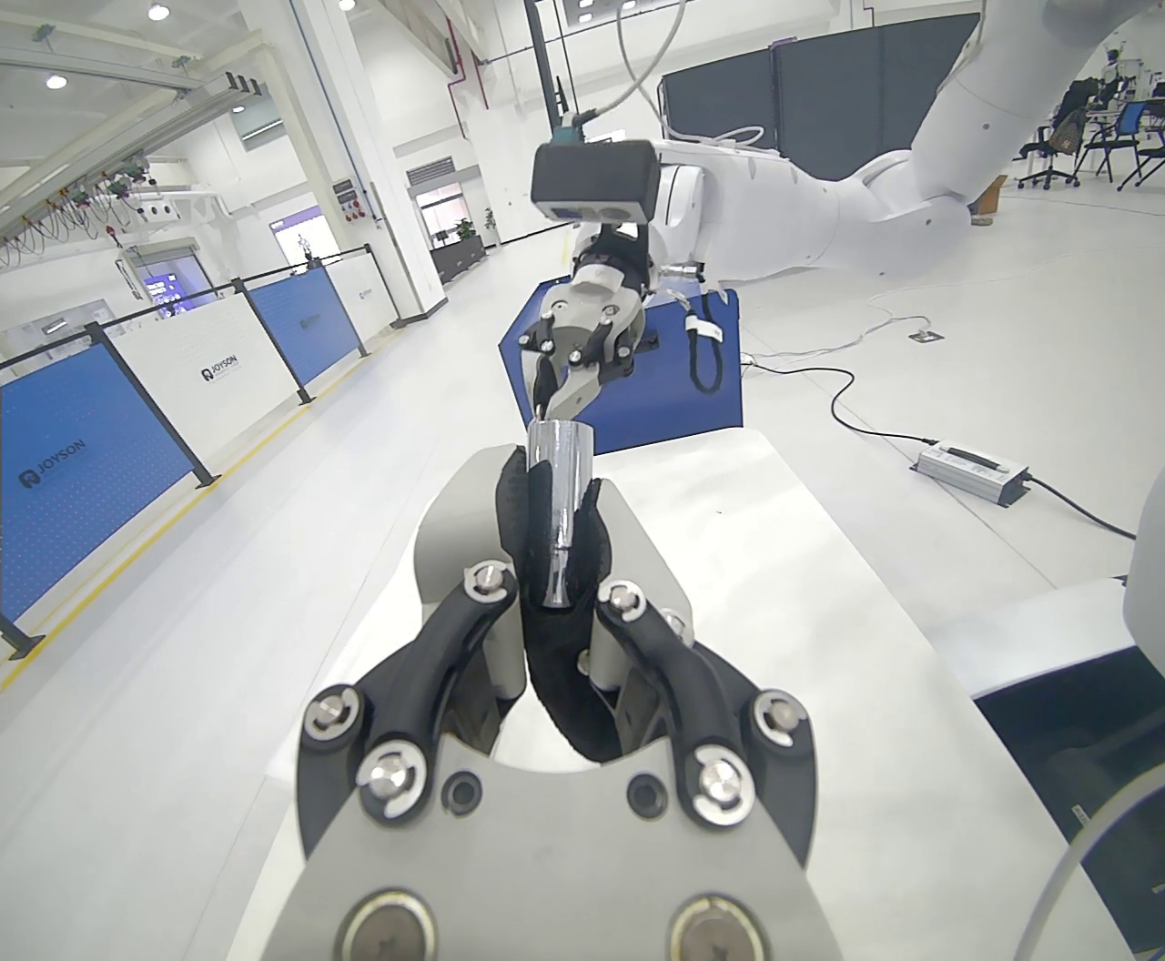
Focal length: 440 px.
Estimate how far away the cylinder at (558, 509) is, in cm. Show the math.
Real span: about 5.2 cm
Endpoints: (555, 607), (561, 420)
Span in pixels = sqrt((561 - 555)^2 + (607 - 420)^2) = 187 px
Distance from the camera = focal length * real span / span in pixels = 440 * 5.2 / 187 = 12.2 cm
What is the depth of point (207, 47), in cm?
398.9
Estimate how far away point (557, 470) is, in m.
0.121
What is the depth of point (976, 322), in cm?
207.9
